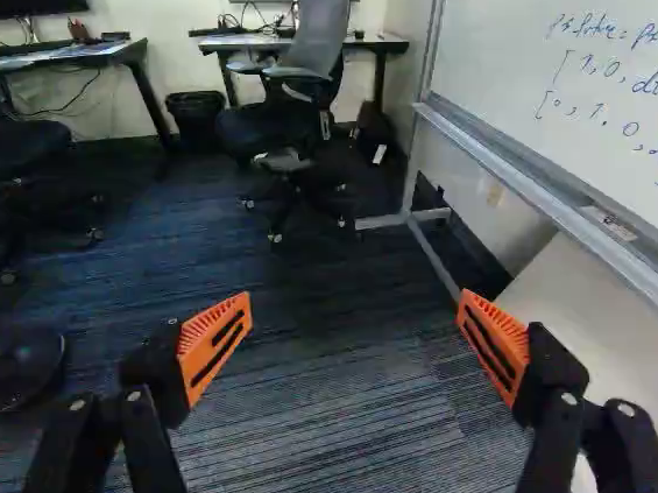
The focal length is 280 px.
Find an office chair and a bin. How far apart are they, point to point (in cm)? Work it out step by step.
Office chair: at (298, 72), depth: about 94.2 cm
Bin: at (196, 115), depth: about 198.4 cm
Offset across the image: about 97.8 cm
Depth offset = 198.4 - 94.2 = 104.2 cm
Distance = sqrt(offset across the image^2 + depth offset^2) = sqrt(97.8^2 + 104.2^2) = 142.9 cm
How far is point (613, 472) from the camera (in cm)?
9.2
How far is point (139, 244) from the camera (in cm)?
141.9
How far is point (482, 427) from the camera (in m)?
0.855
